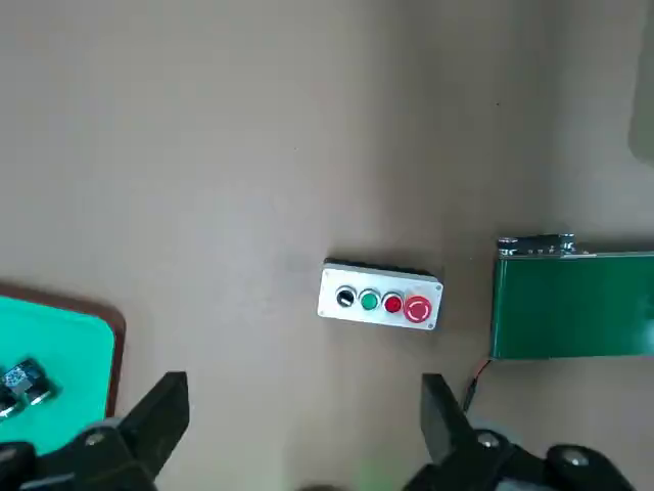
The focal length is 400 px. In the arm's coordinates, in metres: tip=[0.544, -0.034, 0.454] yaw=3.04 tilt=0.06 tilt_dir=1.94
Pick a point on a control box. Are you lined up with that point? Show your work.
Control box: at (380, 299)
Where the gripper would land: (320, 230)
Offset right in the picture: about 0.084 m
Offset up in the picture: about -0.087 m
Picture right, in the arm's axes = (cos(yaw), sin(yaw)) = (cos(3.04), sin(3.04)) = (-0.995, 0.101)
Picture up, in the arm's axes = (-sin(yaw), cos(yaw)) = (-0.101, -0.995)
Move = offset right * picture right + offset up * picture up = 0.084 * (-0.995, 0.101) + (-0.087) * (-0.101, -0.995) = (-0.075, 0.095) m
New position = tip + move = (0.544, -0.034) + (-0.075, 0.095) = (0.469, 0.061) m
Distance to move = sqrt((-0.075)^2 + 0.095^2) = 0.121 m
Lined up (within 0.02 m)? 0.121 >= 0.02, so no
